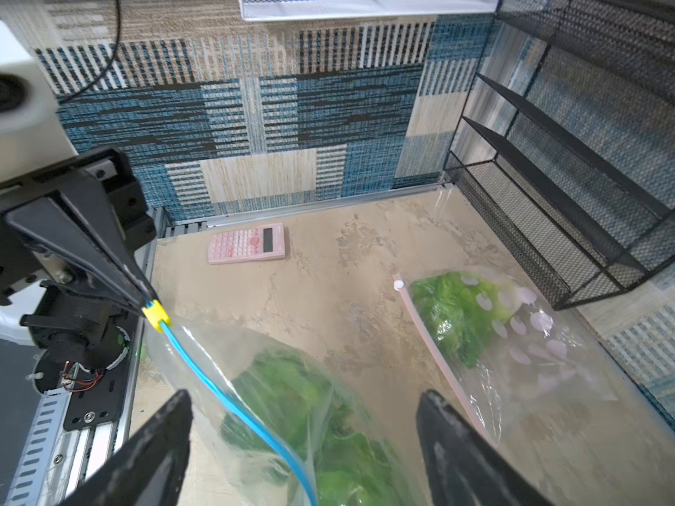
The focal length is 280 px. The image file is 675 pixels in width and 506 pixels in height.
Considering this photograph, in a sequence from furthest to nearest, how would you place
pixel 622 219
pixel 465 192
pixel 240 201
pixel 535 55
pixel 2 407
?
1. pixel 465 192
2. pixel 240 201
3. pixel 535 55
4. pixel 622 219
5. pixel 2 407

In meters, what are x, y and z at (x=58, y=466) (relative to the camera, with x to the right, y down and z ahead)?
(-0.358, 0.256, 0.329)

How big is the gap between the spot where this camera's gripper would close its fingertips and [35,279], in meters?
0.197

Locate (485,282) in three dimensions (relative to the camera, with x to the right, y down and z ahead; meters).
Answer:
(0.223, 0.042, 0.465)

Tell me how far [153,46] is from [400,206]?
0.547 meters

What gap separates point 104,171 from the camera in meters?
0.173

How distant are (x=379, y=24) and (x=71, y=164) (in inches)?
20.53

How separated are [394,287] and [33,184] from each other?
45.2 cm

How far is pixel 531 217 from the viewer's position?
1.963ft

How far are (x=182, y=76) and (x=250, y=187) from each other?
0.247m

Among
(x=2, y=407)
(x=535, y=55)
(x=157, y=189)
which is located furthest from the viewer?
(x=157, y=189)

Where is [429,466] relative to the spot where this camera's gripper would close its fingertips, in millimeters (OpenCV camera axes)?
(38, 11, -4)

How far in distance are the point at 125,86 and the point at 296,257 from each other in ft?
1.327

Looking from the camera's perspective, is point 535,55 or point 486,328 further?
point 535,55

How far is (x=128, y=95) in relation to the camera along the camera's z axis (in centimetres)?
45.0

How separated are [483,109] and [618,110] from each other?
0.794 ft

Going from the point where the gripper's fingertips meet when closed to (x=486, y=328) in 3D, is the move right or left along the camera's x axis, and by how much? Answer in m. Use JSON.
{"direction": "right", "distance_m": 0.211}

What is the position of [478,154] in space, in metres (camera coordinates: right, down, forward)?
(0.314, -0.208, 0.682)

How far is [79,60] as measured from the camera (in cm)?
39.6

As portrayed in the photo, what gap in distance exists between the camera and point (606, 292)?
473 mm

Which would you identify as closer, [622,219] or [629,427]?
[629,427]

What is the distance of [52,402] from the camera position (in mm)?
367

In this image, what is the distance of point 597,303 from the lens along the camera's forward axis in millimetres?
527

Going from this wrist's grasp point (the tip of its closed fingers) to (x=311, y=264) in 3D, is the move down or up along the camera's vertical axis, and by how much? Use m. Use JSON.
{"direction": "up", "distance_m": 0.030}

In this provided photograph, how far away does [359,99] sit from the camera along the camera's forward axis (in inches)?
22.99

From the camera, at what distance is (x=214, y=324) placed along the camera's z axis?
1.526ft

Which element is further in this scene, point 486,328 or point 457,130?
point 457,130
